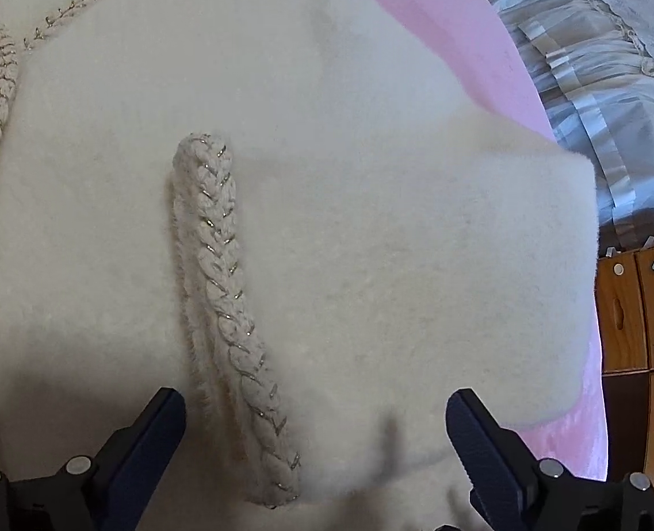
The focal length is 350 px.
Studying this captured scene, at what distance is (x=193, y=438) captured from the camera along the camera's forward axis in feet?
0.357

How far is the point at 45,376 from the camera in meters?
0.086

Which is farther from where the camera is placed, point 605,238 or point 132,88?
point 605,238

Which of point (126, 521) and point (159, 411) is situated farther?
point (159, 411)

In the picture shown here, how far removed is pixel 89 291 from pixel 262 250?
0.227 ft

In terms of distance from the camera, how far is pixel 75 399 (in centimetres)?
9.0

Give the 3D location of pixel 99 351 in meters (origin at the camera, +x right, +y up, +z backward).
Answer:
(-0.077, -0.028, -0.099)

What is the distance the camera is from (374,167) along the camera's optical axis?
7.19 inches

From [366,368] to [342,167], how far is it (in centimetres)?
9.7

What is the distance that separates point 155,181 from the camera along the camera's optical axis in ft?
0.408

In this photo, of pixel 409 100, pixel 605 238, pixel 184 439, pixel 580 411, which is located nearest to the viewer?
pixel 184 439

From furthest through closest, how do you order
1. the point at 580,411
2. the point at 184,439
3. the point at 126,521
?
the point at 580,411 > the point at 184,439 > the point at 126,521

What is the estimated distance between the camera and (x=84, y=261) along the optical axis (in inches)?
4.08

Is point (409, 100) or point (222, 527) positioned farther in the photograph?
point (409, 100)

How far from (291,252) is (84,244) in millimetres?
83

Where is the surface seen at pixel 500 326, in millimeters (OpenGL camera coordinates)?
(103, -34, -189)

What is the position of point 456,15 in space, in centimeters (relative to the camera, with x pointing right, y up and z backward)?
(17.3, 33.7, -36.3)

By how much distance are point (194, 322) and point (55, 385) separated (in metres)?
0.056

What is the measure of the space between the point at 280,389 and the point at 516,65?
22.20 inches

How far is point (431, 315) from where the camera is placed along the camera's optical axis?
0.176 meters

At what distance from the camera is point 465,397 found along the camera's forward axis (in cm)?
9.5

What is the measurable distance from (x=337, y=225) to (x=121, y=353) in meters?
0.107

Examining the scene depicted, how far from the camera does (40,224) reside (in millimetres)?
97
